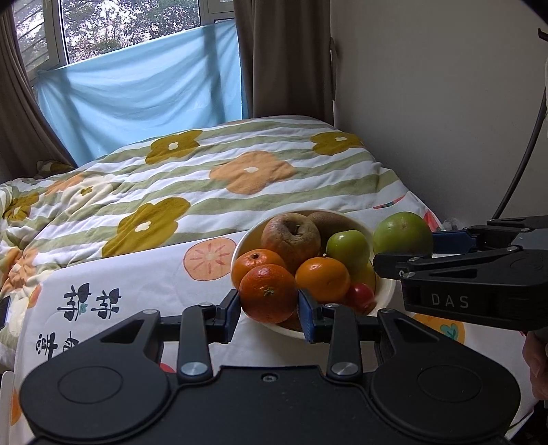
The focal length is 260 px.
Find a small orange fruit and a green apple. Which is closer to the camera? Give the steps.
Small orange fruit: pixel (269, 292), depth ≈ 13.6 cm
Green apple: pixel (349, 246), depth ≈ 29.4 cm
Compare the depths: 13.6 < 29.4
Closer: small orange fruit
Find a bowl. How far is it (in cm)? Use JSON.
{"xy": [385, 289], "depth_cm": 27.1}
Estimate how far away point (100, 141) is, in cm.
127.6
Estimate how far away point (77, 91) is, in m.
1.010
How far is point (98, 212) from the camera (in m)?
0.788
